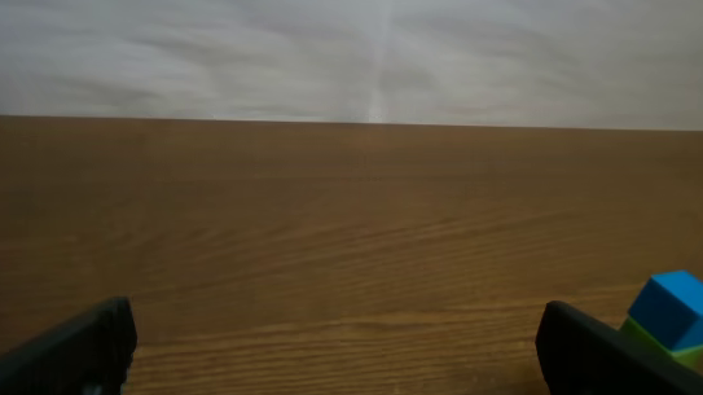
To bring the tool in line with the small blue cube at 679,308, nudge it right.
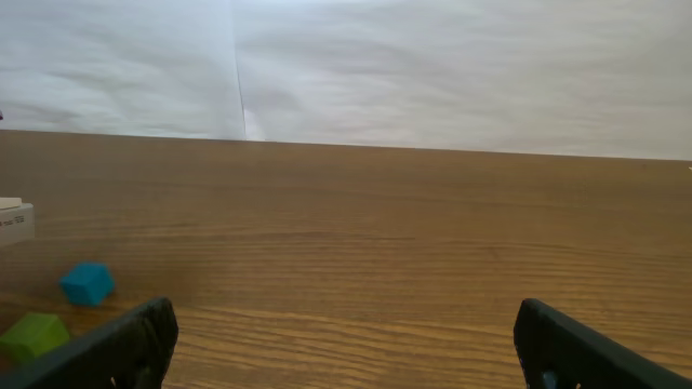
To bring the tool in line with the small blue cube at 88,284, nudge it left.
